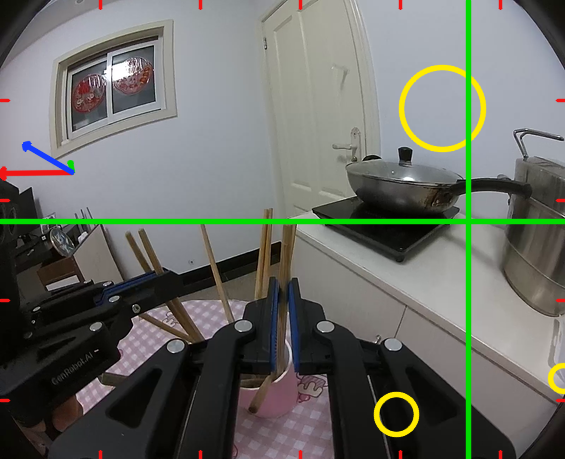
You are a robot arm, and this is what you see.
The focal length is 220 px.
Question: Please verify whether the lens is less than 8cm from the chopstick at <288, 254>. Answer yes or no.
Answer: no

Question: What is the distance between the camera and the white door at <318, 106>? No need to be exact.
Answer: The white door at <318, 106> sits about 101cm away.

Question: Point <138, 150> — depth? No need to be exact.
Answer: Maybe 116cm.

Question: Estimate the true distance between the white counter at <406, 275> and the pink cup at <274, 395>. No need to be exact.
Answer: roughly 29cm

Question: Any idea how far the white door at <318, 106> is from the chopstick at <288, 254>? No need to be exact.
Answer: approx 114cm

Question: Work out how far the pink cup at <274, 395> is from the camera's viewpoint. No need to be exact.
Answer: It's about 17cm away.

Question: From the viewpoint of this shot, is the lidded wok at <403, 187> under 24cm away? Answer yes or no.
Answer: no

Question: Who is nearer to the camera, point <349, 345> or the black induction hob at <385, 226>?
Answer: Point <349, 345> is closer to the camera.

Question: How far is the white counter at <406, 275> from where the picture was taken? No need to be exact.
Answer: About 33cm.

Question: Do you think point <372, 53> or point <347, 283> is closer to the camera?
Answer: Should be point <347, 283>.

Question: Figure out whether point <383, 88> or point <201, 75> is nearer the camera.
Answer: Pretty sure it's point <383, 88>.

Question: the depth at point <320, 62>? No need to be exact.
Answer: Maybe 86cm.

